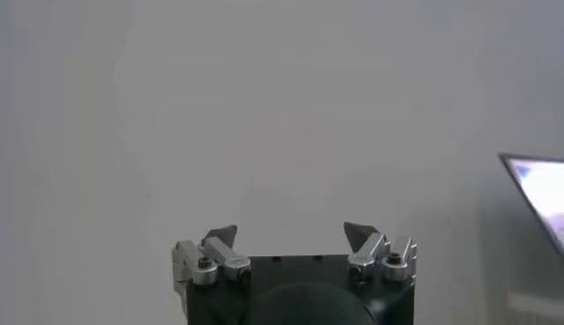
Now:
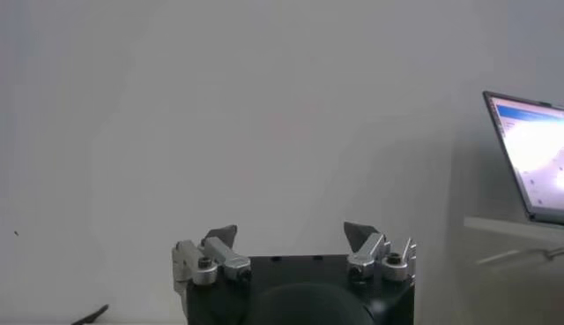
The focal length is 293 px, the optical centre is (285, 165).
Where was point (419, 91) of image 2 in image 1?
[432, 156]
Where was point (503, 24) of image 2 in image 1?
[505, 86]
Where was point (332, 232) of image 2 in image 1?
hidden
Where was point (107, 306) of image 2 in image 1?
out of view
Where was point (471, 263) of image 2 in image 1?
out of view
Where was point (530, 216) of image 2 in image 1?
out of view
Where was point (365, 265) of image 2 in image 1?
on the gripper
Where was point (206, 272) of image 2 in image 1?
on the gripper
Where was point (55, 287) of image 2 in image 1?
out of view
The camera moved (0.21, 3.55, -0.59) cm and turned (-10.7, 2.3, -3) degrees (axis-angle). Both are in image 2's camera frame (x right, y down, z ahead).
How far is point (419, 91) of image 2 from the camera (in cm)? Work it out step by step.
Same point in image 1: (432, 156)
Lens distortion: small
Without the rotation = (432, 156) rotated by (10.7, -2.3, 3) degrees = (422, 109)
Disparity in y = 109 - 91 = 18 px
Pixels from centre = 109 - 165 = -56 px
Depth = (focal length * move down - pixels from centre * move ahead) / disparity = (293 * 3.55 - (-56) * (-0.59)) / 18 = (1040.15 - 33.04) / 18 = 1007.11 / 18 = 56.0 cm
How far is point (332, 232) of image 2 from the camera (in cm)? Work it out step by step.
Same point in image 1: hidden, so can't triangulate
Estimated depth ~ 51.7 cm
